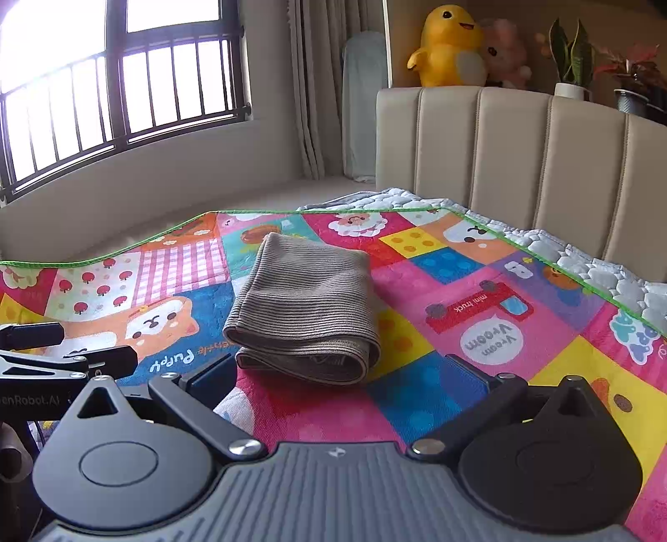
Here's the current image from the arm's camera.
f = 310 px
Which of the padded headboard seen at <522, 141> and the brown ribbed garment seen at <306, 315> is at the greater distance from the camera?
padded headboard
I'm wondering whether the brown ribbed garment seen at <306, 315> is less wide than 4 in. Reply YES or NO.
NO.
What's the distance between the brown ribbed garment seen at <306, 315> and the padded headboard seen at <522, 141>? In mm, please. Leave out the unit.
622
